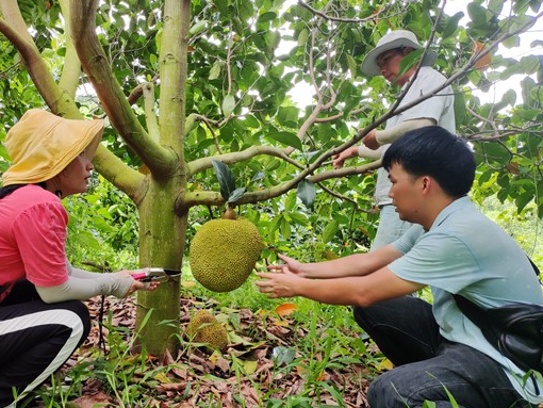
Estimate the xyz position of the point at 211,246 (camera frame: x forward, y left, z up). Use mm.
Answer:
(1651, 226, -160)

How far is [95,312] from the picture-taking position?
7.95 ft

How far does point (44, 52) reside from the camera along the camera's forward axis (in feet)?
9.31

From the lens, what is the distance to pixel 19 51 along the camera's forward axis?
154cm

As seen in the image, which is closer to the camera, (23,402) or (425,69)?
(23,402)

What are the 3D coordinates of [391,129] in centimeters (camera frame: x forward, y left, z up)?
(169, -45, 28)

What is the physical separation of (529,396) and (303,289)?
70 cm

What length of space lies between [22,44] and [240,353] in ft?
4.87

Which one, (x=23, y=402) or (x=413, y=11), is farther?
(x=413, y=11)

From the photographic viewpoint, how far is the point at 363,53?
7.57 feet

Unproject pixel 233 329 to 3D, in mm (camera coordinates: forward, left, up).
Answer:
(2218, 191, -633)

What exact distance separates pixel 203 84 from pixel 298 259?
48.1 inches

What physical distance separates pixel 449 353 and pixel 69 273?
1.30 metres

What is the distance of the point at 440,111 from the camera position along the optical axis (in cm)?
185

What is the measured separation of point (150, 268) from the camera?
5.40 ft

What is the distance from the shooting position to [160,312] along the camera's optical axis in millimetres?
1753

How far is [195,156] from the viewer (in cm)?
242

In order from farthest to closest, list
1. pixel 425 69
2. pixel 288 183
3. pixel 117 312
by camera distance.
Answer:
1. pixel 117 312
2. pixel 425 69
3. pixel 288 183

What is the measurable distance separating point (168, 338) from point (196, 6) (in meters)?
1.66

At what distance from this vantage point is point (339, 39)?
2.13 m

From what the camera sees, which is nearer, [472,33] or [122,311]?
[472,33]

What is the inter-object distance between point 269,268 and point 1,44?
2.16 m

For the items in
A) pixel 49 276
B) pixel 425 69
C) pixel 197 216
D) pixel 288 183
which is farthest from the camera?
pixel 197 216
